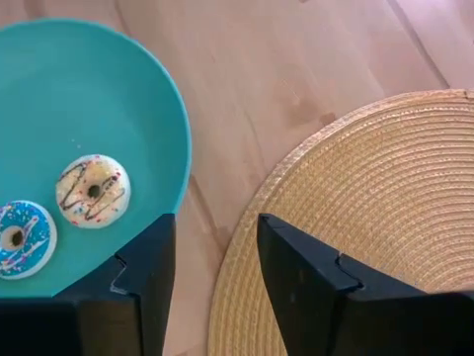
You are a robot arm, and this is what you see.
**How much do the fingers need to go left or right to get in line with the cream donut located at 93,191? I need it in meters.**
left 0.074 meters

**what in-plane offset gets the end effector aligned with the blue donut located at 14,237 in the wrist cam view
I need it in meters.**
left 0.124 meters, down 0.052 meters

**How far ahead of the fingertips, along the approach axis, is the cream donut located at 93,191? I need it in meters.**
around 0.093 meters

**What's the camera depth reading for the blue donut located at 14,237? I need it in meters.**
around 0.204 meters

